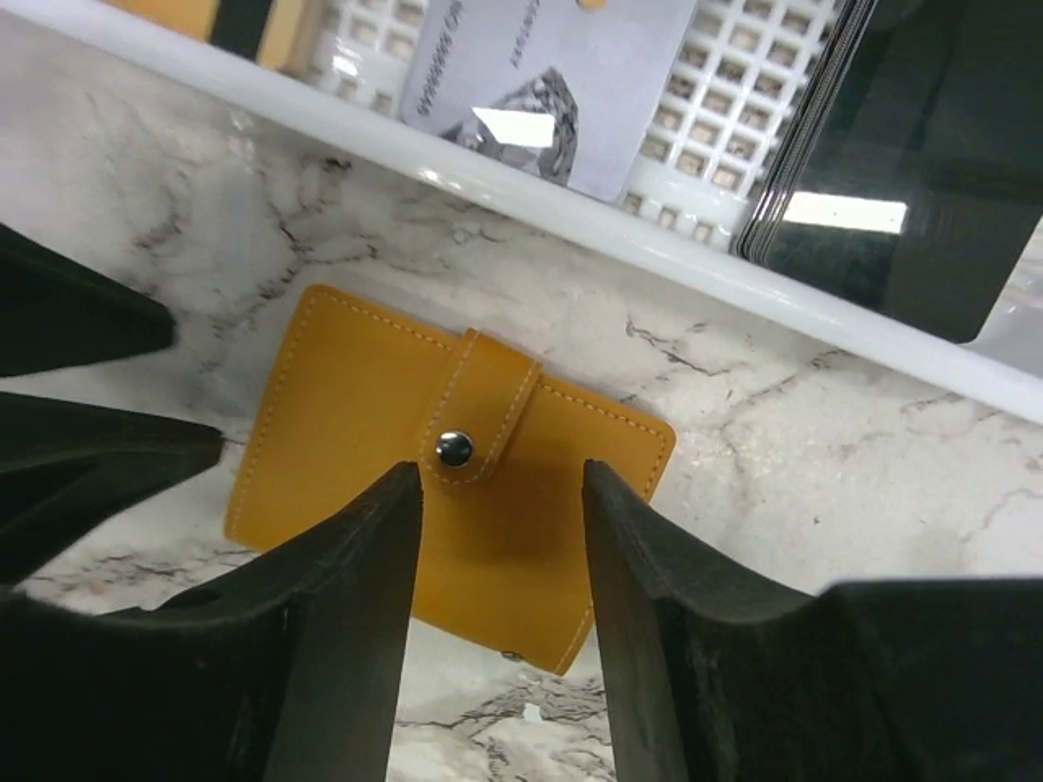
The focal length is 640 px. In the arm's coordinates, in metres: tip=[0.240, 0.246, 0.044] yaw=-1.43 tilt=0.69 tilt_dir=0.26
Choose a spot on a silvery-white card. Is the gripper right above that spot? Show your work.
Silvery-white card: at (541, 85)
Where the gripper would land: (508, 459)
Offset right in the image ~ 0.010 m
Offset up in the image ~ 0.089 m
Image right, in the arm's axes = (cos(yaw), sin(yaw)) = (cos(-1.43), sin(-1.43)) = (0.140, -0.990)
Image up, in the arm's axes = (-sin(yaw), cos(yaw)) = (0.990, 0.140)
Move = offset right * image right + offset up * image up = 0.010 * (0.140, -0.990) + 0.089 * (0.990, 0.140) = (0.090, 0.003) m
Goal = tip + move = (0.240, 0.246) + (0.090, 0.003) = (0.330, 0.249) m
Distance to move = sqrt(0.090**2 + 0.003**2) = 0.090 m
Lined up (within 0.02 m)? 0.090 >= 0.02, so no
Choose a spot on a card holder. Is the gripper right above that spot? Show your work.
Card holder: at (370, 383)
Where the gripper would land: (508, 459)
Offset right in the image ~ -0.036 m
Offset up in the image ~ 0.019 m
Image right, in the arm's axes = (cos(yaw), sin(yaw)) = (cos(-1.43), sin(-1.43)) = (0.140, -0.990)
Image up, in the arm's axes = (-sin(yaw), cos(yaw)) = (0.990, 0.140)
Move = offset right * image right + offset up * image up = -0.036 * (0.140, -0.990) + 0.019 * (0.990, 0.140) = (0.014, 0.038) m
Goal = tip + move = (0.240, 0.246) + (0.014, 0.038) = (0.254, 0.284) m
Distance to move = sqrt(0.014**2 + 0.038**2) = 0.040 m
Lined up (within 0.02 m)? 0.040 >= 0.02, so no
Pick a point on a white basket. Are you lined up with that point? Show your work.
White basket: at (747, 56)
Where the gripper would land: (508, 459)
Offset right in the image ~ 0.057 m
Offset up in the image ~ 0.098 m
Image right, in the arm's axes = (cos(yaw), sin(yaw)) = (cos(-1.43), sin(-1.43)) = (0.140, -0.990)
Image up, in the arm's axes = (-sin(yaw), cos(yaw)) = (0.990, 0.140)
Move = offset right * image right + offset up * image up = 0.057 * (0.140, -0.990) + 0.098 * (0.990, 0.140) = (0.105, -0.043) m
Goal = tip + move = (0.240, 0.246) + (0.105, -0.043) = (0.345, 0.203) m
Distance to move = sqrt(0.105**2 + (-0.043)**2) = 0.113 m
Lined up (within 0.02 m)? 0.113 >= 0.02, so no
